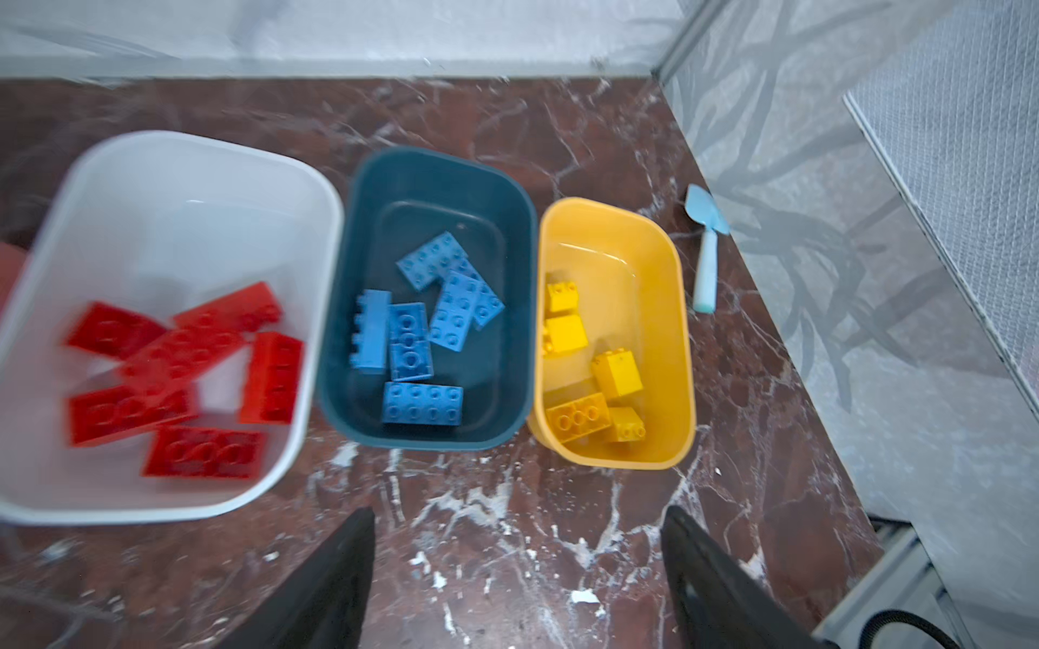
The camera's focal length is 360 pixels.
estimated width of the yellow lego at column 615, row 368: 1.7 in
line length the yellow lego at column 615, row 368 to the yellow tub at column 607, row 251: 5.8 in
